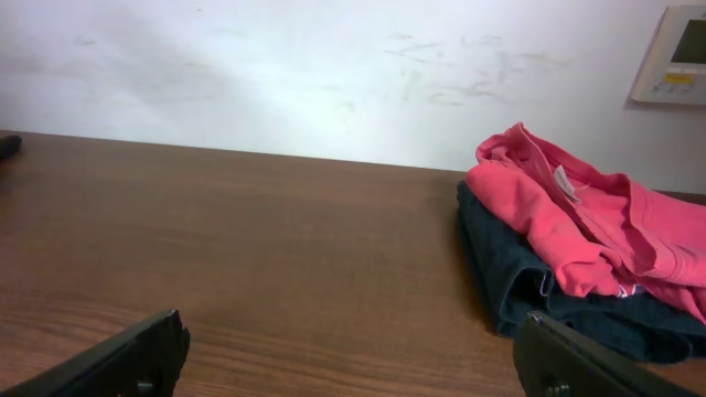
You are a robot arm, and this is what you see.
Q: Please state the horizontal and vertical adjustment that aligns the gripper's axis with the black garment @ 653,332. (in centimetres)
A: 24.6 to the right, then 14.8 down
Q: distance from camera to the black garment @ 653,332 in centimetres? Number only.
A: 28.8
